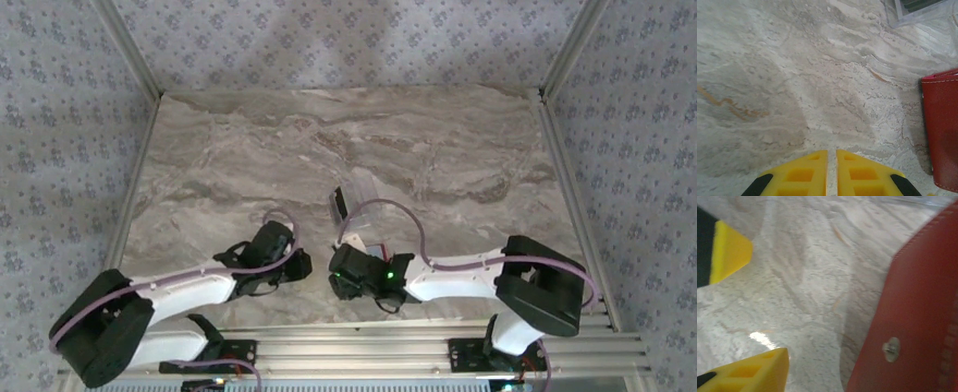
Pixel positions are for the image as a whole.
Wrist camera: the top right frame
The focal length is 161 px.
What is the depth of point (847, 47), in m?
0.108
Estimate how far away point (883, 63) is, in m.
0.125
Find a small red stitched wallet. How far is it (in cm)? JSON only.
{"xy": [941, 131], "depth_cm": 13.6}
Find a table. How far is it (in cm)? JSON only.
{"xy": [799, 81], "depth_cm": 9.3}
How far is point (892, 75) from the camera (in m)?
0.130
